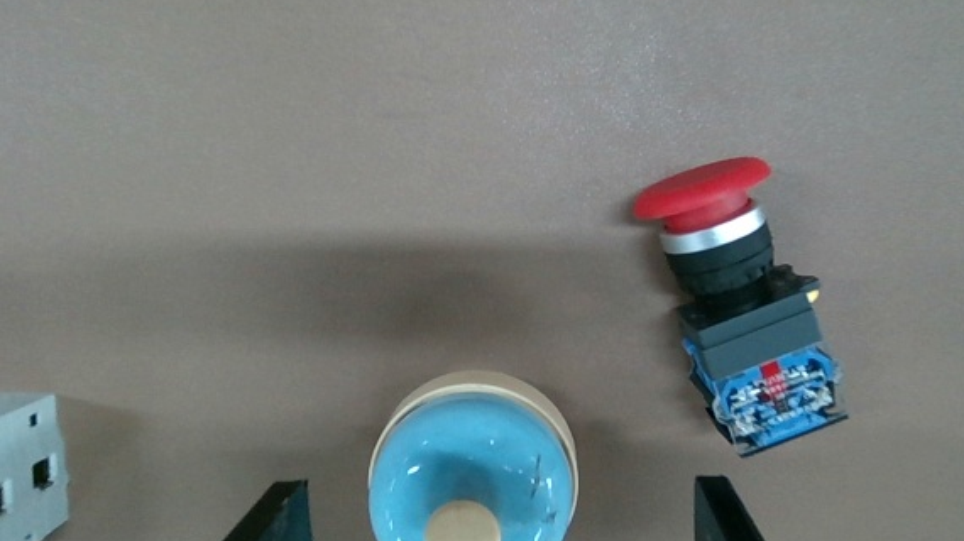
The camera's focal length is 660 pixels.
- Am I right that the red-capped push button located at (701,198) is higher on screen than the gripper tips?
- Yes.
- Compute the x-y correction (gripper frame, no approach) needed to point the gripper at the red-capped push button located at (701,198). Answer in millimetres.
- Move 51 millimetres to the right and 73 millimetres up.
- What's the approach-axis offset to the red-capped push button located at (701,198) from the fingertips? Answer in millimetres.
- 12 millimetres more.
